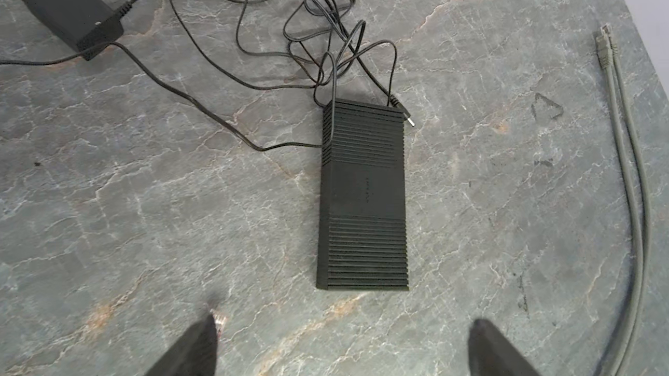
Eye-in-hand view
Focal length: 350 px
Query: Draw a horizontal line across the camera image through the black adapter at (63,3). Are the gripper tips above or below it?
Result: below
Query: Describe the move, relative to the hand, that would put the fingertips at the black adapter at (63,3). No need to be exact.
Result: 18 centimeters to the left / 6 centimeters up / 20 centimeters forward
